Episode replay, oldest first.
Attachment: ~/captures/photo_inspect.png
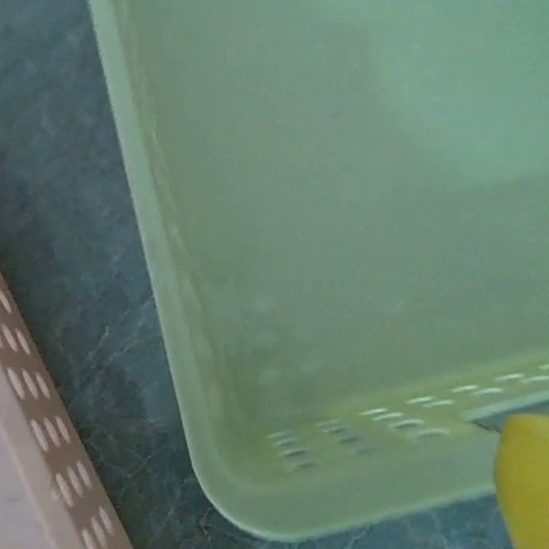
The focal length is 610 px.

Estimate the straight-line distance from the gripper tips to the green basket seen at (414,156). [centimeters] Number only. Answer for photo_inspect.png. 16.7
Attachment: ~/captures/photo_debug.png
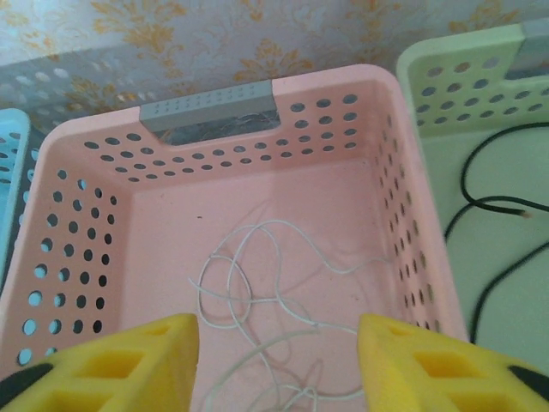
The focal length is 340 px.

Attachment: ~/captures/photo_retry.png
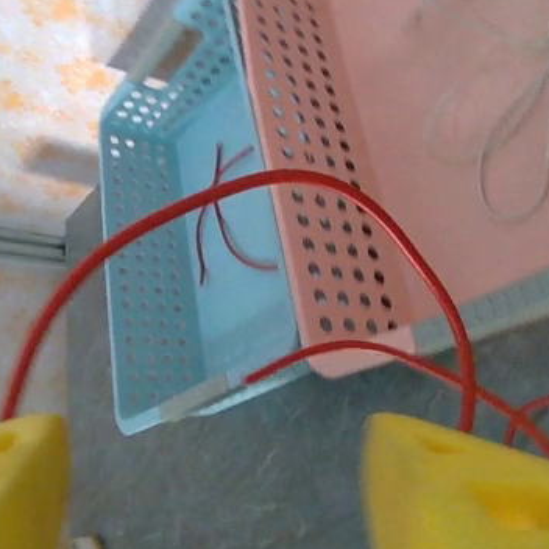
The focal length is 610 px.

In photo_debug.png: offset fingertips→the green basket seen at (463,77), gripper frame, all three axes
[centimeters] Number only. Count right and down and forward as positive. +10.6, -5.4, +13.5
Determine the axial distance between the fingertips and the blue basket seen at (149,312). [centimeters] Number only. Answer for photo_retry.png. 34.7
